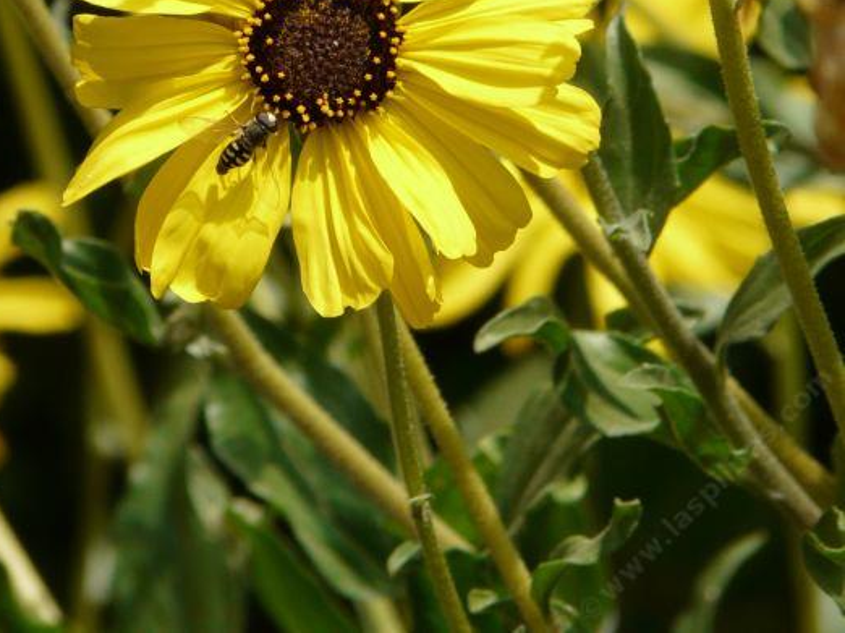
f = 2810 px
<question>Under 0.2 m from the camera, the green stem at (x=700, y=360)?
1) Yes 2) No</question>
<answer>2</answer>
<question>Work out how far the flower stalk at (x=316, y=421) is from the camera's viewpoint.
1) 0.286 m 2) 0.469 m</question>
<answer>1</answer>
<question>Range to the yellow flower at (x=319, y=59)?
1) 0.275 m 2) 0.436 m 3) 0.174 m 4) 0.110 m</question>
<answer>1</answer>
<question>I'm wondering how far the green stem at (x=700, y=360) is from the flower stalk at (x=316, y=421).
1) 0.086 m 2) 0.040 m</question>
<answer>2</answer>
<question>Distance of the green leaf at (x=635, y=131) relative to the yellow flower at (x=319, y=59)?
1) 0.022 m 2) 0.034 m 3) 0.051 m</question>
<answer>2</answer>
